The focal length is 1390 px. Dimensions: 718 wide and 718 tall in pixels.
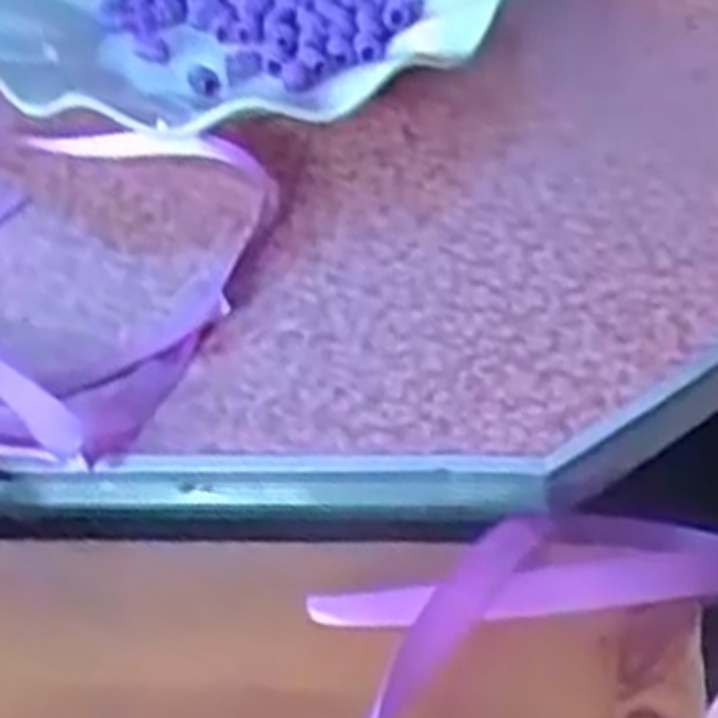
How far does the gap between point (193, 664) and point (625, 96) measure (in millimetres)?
240

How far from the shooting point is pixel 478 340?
0.356 m

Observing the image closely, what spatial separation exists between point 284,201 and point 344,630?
6.40 inches

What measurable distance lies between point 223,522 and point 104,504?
29 mm

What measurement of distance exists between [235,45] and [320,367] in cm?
16.4

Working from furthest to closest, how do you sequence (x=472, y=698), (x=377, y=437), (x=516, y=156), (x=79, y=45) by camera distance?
(x=79, y=45), (x=516, y=156), (x=377, y=437), (x=472, y=698)

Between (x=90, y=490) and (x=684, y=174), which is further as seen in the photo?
(x=684, y=174)

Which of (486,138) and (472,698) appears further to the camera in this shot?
(486,138)

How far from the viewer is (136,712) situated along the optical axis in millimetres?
279

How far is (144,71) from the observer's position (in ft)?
1.559

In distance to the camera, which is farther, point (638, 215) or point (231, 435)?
point (638, 215)

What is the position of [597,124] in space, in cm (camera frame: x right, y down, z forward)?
(7.3, -7.1, 42.6)

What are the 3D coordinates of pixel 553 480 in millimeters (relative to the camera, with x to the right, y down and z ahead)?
(45, 28, 320)

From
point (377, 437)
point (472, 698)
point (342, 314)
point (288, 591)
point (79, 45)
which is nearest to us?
point (472, 698)

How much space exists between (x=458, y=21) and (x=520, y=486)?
7.66 inches

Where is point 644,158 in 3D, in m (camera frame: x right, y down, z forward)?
(0.085, -0.059, 0.412)

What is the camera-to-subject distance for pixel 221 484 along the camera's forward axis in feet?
1.090

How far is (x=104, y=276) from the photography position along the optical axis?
395 millimetres

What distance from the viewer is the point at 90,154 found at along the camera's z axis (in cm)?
44.3

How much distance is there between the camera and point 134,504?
339 mm

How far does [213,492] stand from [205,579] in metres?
0.033

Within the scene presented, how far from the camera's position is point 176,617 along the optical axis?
297mm

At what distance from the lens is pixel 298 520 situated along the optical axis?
335mm
